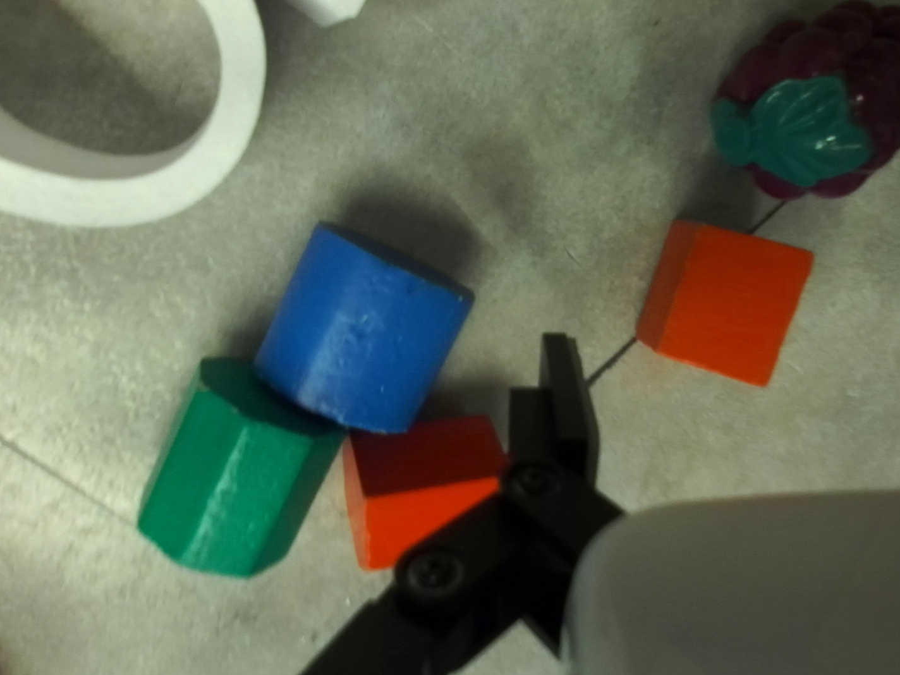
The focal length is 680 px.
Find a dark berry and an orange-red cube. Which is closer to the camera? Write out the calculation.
Dark berry: pixel (828, 101), depth ≈ 16.3 cm
Orange-red cube: pixel (728, 304), depth ≈ 18.7 cm
Comparison: 16.3 < 18.7
Closer to the camera: dark berry
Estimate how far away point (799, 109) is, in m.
0.167
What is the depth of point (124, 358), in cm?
17.1
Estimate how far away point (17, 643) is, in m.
0.187
